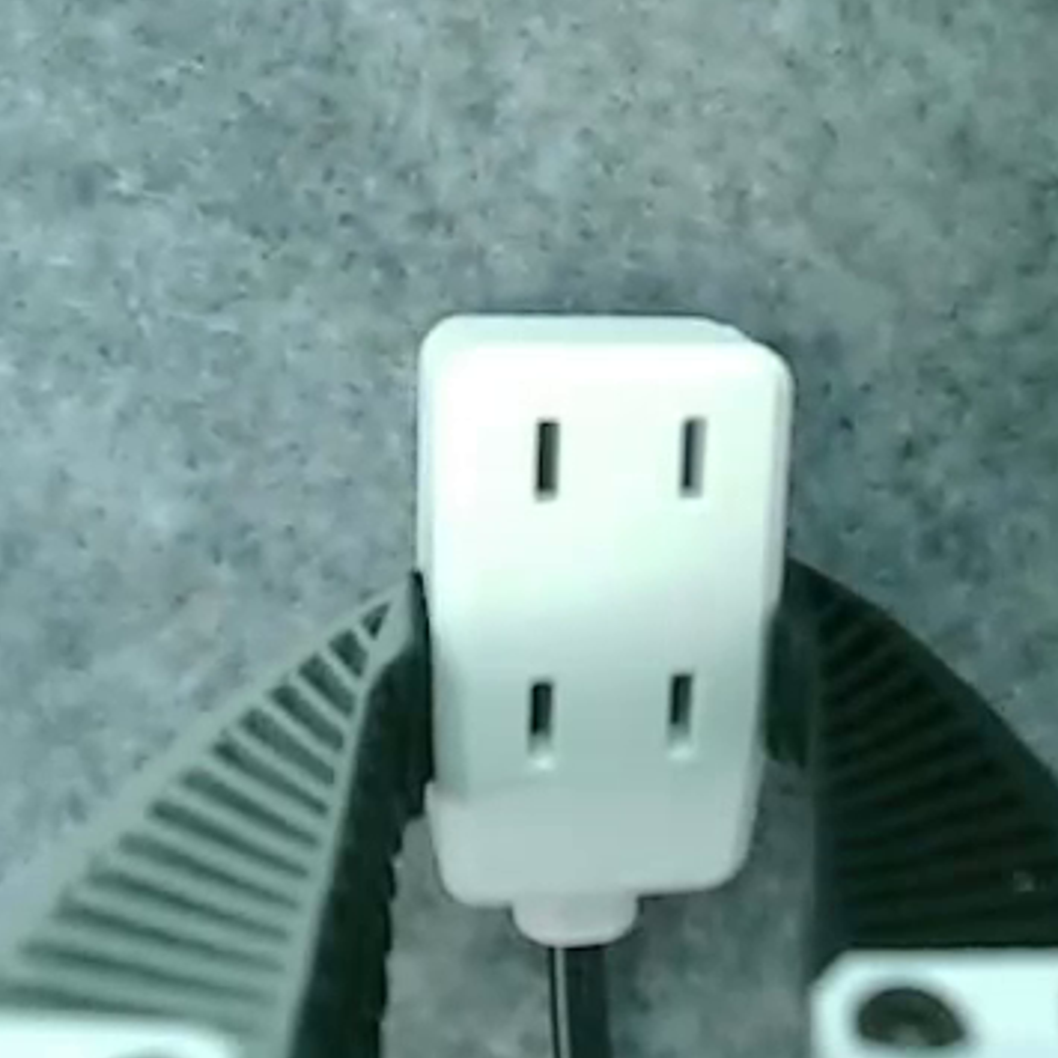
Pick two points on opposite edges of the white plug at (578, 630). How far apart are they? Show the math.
Real size ≈ 2.9 cm
Endpoints: (432, 628), (768, 633)
Size in pixels = √((768 − 432)² + (633 − 628)²) = 336 px
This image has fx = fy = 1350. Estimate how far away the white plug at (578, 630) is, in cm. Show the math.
Distance from the camera = focal length × real size ÷ size in pixels = 1350 × 2.9 ÷ 336 = 11.7 cm
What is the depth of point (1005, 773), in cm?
9.6
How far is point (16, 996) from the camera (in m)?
0.078
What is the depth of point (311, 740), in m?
0.099
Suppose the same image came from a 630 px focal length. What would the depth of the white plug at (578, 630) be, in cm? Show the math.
Distance from the camera = focal length × real size ÷ size in pixels = 630 × 2.9 ÷ 336 = 5.4 cm
